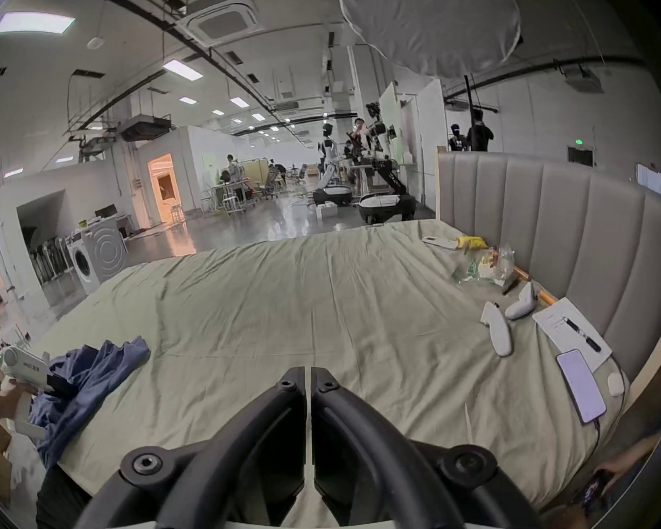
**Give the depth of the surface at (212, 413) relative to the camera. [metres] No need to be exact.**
0.29 m

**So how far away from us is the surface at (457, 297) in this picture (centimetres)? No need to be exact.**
52 cm

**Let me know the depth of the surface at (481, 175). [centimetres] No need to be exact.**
70 cm

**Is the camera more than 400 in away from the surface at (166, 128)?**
no

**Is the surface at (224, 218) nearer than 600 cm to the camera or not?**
yes

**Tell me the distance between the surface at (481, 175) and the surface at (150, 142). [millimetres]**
8450 mm

